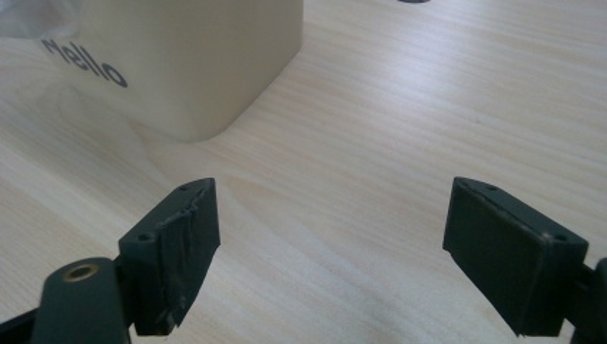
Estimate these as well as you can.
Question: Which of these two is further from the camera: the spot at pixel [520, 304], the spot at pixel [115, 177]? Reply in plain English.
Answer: Of the pair the spot at pixel [520, 304] and the spot at pixel [115, 177], the one farther out is the spot at pixel [115, 177].

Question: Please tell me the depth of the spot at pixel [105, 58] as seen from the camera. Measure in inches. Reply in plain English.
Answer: The spot at pixel [105, 58] has a depth from the camera of 6.1 in.

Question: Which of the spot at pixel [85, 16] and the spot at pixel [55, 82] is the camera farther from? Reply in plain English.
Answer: When the spot at pixel [85, 16] and the spot at pixel [55, 82] are compared by camera distance, the farther is the spot at pixel [55, 82].

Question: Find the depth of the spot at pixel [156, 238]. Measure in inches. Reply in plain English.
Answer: The distance from the camera to the spot at pixel [156, 238] comes out to 2.5 in.

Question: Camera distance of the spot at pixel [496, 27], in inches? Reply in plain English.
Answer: Measured from the camera, the spot at pixel [496, 27] is 10.3 in away.

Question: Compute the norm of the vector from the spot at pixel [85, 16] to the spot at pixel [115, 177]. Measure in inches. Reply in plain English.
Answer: The spot at pixel [115, 177] lies at a distance from the spot at pixel [85, 16] of about 3.8 in.

